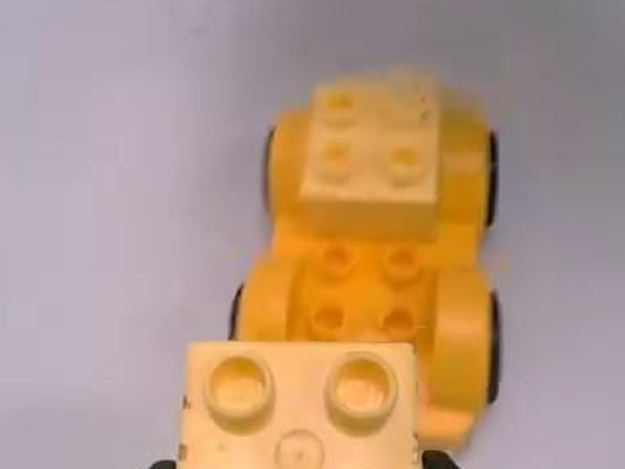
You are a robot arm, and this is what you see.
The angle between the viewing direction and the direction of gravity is 32°.
